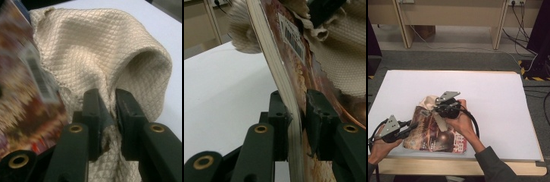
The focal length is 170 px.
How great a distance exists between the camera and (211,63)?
1.265ft

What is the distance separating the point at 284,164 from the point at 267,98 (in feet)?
0.359

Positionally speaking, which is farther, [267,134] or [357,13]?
[357,13]

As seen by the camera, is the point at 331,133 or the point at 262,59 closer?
the point at 331,133

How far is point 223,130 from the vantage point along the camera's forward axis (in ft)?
0.717

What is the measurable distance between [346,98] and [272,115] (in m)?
0.178

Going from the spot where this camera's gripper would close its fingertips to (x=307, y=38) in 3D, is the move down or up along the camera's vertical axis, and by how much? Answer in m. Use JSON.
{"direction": "up", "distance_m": 0.058}

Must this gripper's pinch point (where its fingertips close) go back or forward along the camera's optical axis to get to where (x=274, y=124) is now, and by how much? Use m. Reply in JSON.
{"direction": "back", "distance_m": 0.040}

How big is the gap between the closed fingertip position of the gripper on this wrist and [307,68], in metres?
0.032

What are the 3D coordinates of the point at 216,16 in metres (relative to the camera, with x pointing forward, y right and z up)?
(1.548, -0.536, 0.694)

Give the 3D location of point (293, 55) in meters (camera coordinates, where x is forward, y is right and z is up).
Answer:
(0.100, 0.011, 0.022)

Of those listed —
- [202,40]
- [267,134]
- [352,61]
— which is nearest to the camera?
[267,134]

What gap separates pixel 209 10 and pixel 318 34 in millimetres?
1591

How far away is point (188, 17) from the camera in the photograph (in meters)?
1.412

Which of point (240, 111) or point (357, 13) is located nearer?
point (357, 13)

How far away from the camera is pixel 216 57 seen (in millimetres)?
408

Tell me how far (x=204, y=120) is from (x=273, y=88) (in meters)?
0.114

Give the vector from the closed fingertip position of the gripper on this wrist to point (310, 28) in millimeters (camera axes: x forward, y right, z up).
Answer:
(42, 19, 67)

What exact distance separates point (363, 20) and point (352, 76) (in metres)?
0.055

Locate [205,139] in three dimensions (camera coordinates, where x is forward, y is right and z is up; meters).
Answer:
(0.211, -0.087, -0.061)

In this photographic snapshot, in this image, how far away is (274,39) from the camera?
81 millimetres

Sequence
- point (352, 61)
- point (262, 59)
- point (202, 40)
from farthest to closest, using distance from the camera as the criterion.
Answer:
1. point (202, 40)
2. point (262, 59)
3. point (352, 61)

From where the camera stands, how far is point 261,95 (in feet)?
0.870

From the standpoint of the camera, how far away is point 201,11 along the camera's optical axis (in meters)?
1.446

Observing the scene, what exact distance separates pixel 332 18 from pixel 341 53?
37 millimetres

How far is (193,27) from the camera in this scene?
146.7 centimetres

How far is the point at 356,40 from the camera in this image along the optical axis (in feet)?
0.504
